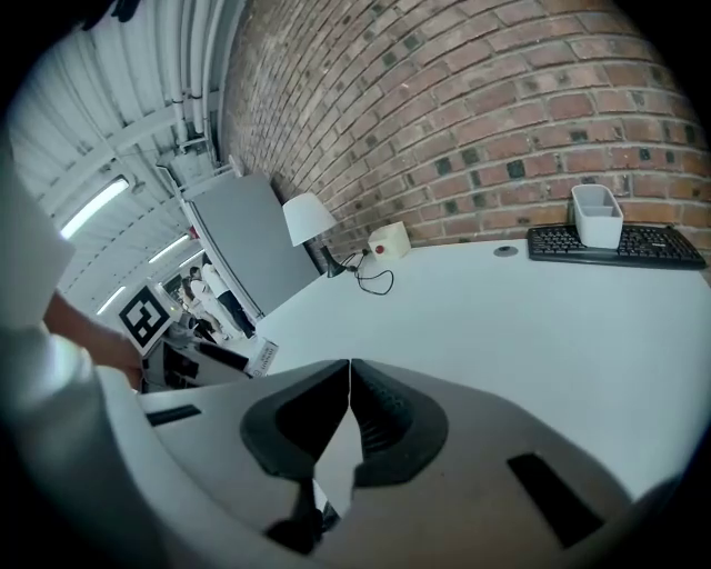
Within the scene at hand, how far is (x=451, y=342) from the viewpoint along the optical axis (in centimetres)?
21.7

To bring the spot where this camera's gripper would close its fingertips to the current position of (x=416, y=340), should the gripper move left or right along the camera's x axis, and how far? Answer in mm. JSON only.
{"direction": "right", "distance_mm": 109}

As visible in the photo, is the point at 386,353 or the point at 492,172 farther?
the point at 492,172

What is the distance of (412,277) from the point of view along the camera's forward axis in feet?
1.404

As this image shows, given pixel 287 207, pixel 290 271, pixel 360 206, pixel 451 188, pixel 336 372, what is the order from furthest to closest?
pixel 290 271 > pixel 360 206 > pixel 287 207 > pixel 451 188 > pixel 336 372

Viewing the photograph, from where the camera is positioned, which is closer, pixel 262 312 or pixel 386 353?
pixel 386 353

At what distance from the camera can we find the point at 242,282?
0.918 meters

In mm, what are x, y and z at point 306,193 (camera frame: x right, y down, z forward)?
(-183, -333, 603)

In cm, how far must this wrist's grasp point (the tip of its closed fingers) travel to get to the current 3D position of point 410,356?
16.9

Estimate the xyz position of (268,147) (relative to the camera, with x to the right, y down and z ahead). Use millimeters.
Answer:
(-550, -859, 860)

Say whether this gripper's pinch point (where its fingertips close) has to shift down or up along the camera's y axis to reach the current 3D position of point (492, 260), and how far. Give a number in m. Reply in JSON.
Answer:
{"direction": "up", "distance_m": 0.096}

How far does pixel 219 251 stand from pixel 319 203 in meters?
0.691

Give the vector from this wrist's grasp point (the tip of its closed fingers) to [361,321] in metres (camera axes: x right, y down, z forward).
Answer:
(0.026, 0.041, 0.260)

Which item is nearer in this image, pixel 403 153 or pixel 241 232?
pixel 403 153

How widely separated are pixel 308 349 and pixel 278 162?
1.106 m

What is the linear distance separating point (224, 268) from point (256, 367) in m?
0.935

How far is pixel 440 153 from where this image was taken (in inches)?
14.26

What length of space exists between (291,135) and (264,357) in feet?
3.212

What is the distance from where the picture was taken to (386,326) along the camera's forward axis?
0.318 metres

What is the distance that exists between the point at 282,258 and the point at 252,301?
0.340 meters

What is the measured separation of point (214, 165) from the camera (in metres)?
1.601

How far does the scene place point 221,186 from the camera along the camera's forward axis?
2.632 ft

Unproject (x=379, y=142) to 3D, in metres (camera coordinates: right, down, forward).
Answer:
(0.085, -0.441, 0.453)

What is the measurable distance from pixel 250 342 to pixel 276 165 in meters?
2.471

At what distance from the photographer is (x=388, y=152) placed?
458 millimetres

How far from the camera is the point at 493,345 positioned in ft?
0.578

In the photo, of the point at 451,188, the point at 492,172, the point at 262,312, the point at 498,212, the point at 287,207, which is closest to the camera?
the point at 492,172
